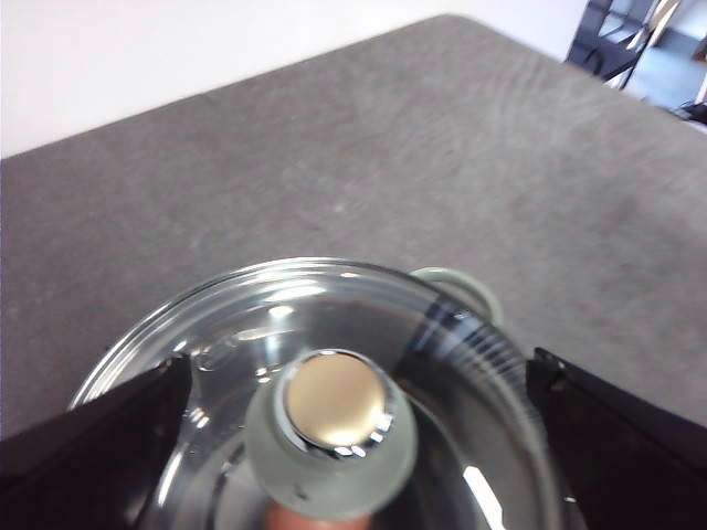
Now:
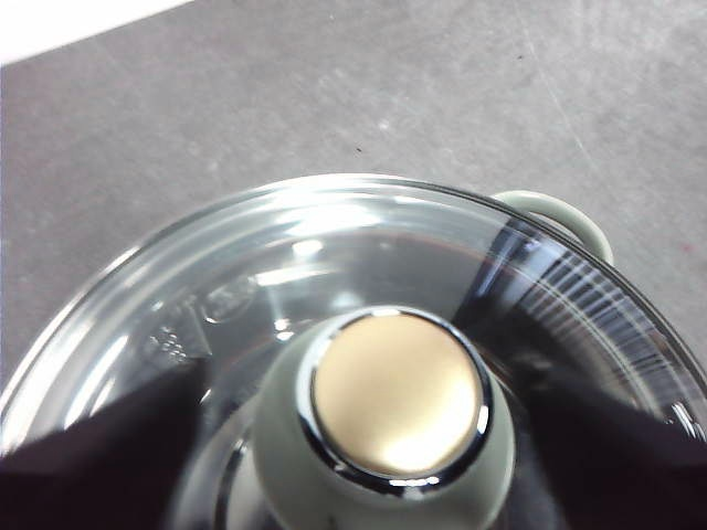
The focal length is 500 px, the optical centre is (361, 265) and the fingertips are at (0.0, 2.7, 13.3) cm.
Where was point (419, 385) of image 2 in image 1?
[352, 398]
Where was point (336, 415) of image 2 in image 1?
[299, 413]
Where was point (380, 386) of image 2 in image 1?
[328, 399]
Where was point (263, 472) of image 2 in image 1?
[253, 458]
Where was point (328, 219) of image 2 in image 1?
[294, 291]
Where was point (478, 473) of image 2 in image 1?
[387, 453]
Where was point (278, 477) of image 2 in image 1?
[262, 462]
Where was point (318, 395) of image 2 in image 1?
[288, 401]
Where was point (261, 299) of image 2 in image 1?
[242, 352]
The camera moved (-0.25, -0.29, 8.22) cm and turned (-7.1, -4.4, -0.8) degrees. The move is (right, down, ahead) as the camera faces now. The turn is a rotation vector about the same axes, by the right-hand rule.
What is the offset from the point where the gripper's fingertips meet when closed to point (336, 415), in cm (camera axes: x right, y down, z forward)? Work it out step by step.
Match in image 1: (299, 413)
Lens distortion: small
With the camera's turn undone = (299, 413) rotated by (7.1, 4.4, 0.8) degrees = (337, 346)
Disparity in y = 346 - 415 = -69 px
Pixels from centre = 346 - 265 = 81 px
Depth = (focal length × move down - pixels from centre × move ahead) / disparity = (500 × (-0.29) - 81 × 8.22) / (-69) = (-145 - 665.82) / (-69) = -810.82 / (-69) = 11.8 cm
Right of the camera = (x - centre x) × depth / focal length = (336 - 361) × 11.8 / 500 = -0.6 cm
Down from the camera = (y - centre y) × depth / focal length = (415 - 265) × 11.8 / 500 = 3.5 cm
From the fingertips = (right, down, depth) - fingertips = (-0.6, 3.5, 11.8) - (0.0, 2.7, 13.3) = (-0.6, 0.8, -1.5) cm
If I closed now, would that point be between the fingertips? yes
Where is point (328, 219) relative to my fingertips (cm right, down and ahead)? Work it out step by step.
Match in image 1: (294, 291)
Lens distortion: small
With the camera's turn undone = (294, 291) rotated by (7.1, 4.4, 0.8) degrees = (333, 228)
Disparity in y = 228 - 219 = 9 px, too small to triangulate
Depth ≈ 22.4 cm
Right of the camera = (x - centre x) × depth / focal length = (328 - 361) × 22.4 / 500 = -1.5 cm
Down from the camera = (y - centre y) × depth / focal length = (219 - 265) × 22.4 / 500 = -2.1 cm
From the fingertips = (right, down, depth) - fingertips = (-1.5, -2.1, 22.4) - (0.0, 2.7, 13.3) = (-1.5, -4.8, 9.1) cm
If I closed now, would that point be between the fingertips? no
